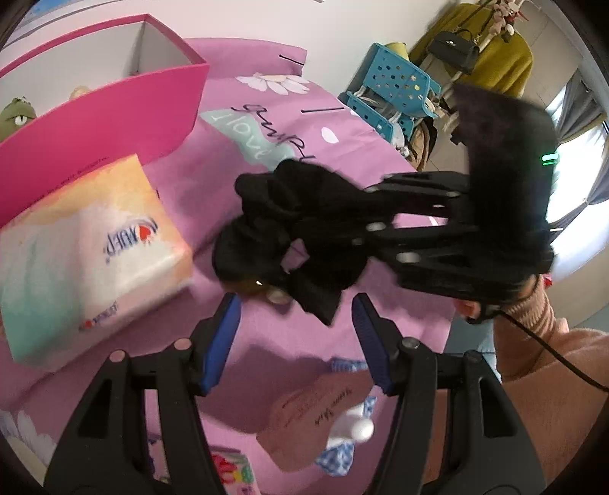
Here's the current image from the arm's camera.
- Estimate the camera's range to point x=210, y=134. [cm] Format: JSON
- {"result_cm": 22}
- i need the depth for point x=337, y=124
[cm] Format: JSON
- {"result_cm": 33}
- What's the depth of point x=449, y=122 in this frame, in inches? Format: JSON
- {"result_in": 30}
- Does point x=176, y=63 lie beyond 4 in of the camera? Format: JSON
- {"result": true}
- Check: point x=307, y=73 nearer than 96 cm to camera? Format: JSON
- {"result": true}
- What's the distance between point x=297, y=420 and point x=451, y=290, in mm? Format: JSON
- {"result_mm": 103}
